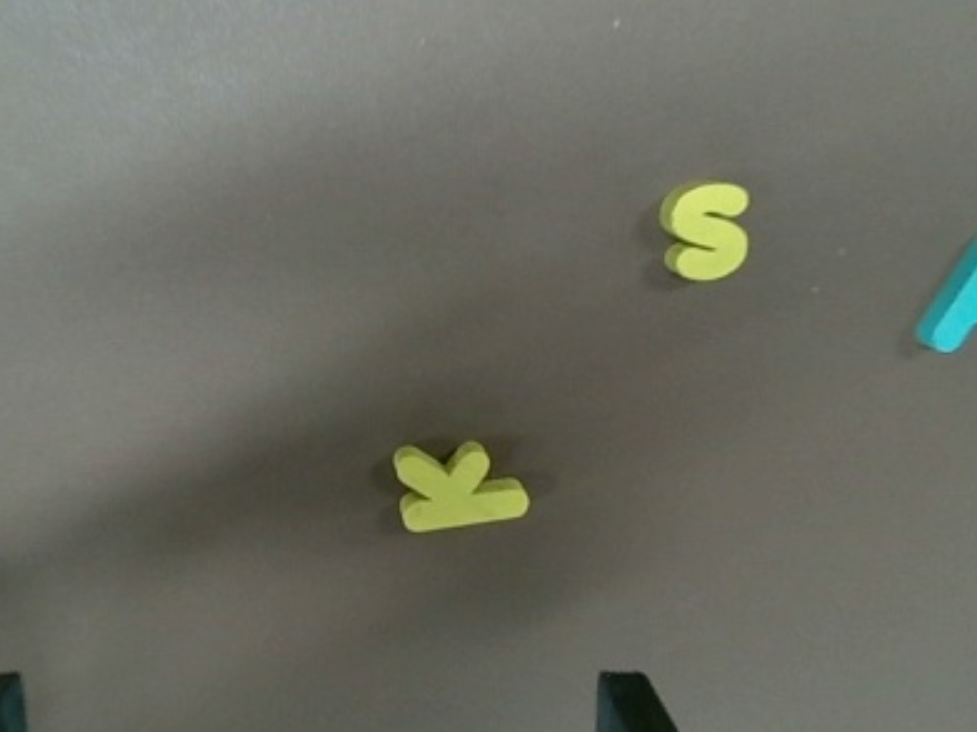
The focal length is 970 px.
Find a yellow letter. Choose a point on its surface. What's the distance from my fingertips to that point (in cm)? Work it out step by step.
Where the fingertips would meet: at (314, 694), depth ≈ 16.4 cm
Yellow letter: at (698, 211), depth ≈ 24.3 cm
Forward = object depth − fingertip depth = 24.3 − 16.4 = 7.9 cm
Right of the fingertips ≈ 9.1 cm
Down from the fingertips ≈ -9.2 cm
Total distance = √(forward² + right² + down²) = √(7.9² + 9.1² + (-9.2)²) = 15.2 cm
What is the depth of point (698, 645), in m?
0.278
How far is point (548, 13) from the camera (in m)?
0.233
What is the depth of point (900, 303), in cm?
25.9
